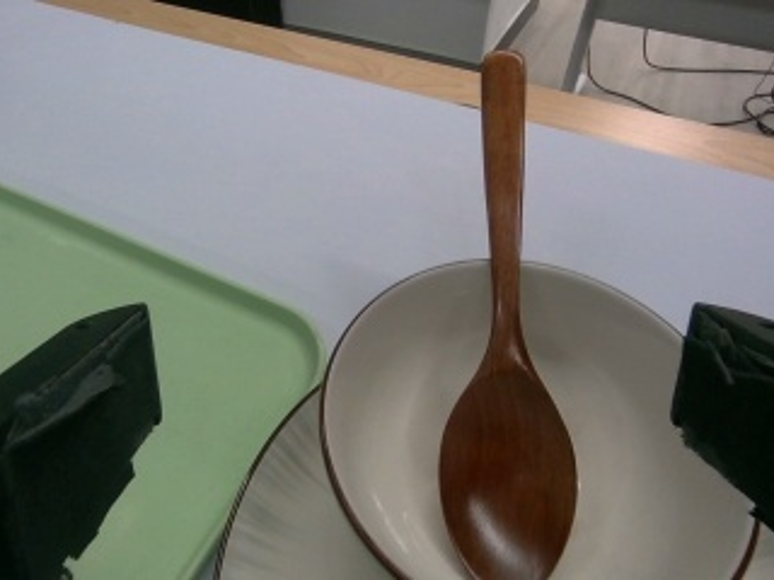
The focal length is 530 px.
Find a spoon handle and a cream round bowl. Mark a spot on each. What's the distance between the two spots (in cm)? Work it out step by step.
Spoon handle: at (504, 76), depth ≈ 19.3 cm
Cream round bowl: at (663, 525), depth ≈ 15.5 cm
Offset in the image plane ≈ 15.3 cm
Depth offset = 19.3 - 15.5 = 3.8 cm
Straight-line distance = √(offset in the image plane² + depth offset²) = √(15.3² + 3.8²) = 15.8 cm
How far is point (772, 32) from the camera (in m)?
1.345
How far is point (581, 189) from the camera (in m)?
0.329
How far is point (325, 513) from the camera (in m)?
0.184
